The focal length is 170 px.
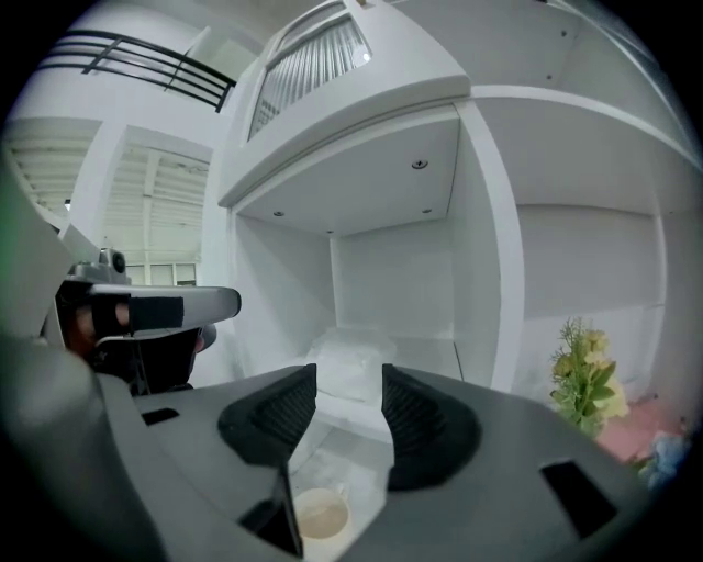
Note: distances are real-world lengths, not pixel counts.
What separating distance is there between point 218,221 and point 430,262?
3.287 ft

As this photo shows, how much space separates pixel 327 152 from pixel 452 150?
0.101 metres

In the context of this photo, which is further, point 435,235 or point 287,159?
point 435,235

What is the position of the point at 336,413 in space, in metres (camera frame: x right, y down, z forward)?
(-0.015, 0.128, 0.137)

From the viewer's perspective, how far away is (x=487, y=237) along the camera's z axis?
0.086m

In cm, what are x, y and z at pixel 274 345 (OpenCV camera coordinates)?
(-11.8, 9.6, 22.9)

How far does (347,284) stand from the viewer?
375mm

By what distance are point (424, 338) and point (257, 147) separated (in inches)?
15.36

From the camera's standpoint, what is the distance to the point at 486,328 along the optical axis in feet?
0.318

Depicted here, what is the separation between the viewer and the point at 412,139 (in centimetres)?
9.6

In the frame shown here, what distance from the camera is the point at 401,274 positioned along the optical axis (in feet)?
1.044

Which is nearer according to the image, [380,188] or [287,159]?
[287,159]

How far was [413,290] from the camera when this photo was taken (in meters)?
0.308

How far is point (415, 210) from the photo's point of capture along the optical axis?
0.234 m

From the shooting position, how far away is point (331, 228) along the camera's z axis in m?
0.304

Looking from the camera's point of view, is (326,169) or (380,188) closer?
(326,169)

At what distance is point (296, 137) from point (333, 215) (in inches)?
5.40
